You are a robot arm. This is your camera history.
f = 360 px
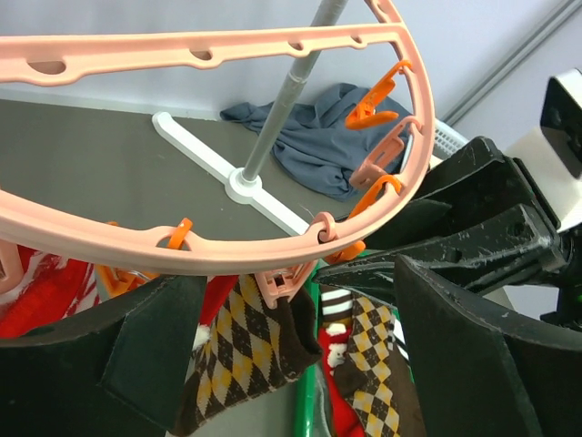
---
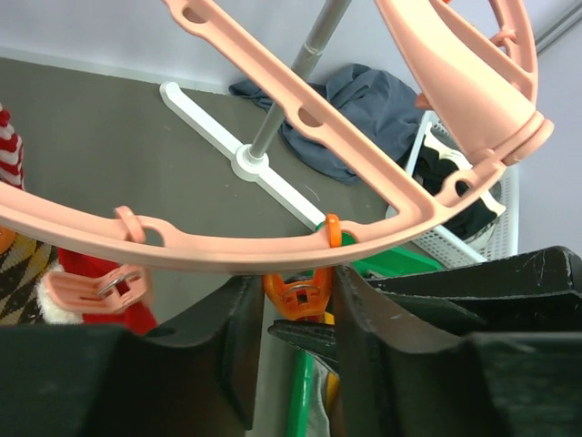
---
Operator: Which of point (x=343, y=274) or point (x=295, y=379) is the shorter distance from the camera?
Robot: In this photo, of point (x=343, y=274) and point (x=295, y=379), the one closer to the camera is point (x=343, y=274).
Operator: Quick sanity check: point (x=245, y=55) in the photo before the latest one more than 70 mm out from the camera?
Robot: Yes
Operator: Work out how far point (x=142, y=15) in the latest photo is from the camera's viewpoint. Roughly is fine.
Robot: From where the picture was taken, point (x=142, y=15) in the latest photo is about 524 mm away.
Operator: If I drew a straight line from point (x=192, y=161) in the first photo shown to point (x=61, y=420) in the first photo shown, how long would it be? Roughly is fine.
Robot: A straight line from point (x=192, y=161) in the first photo shown to point (x=61, y=420) in the first photo shown would be 567 mm long.
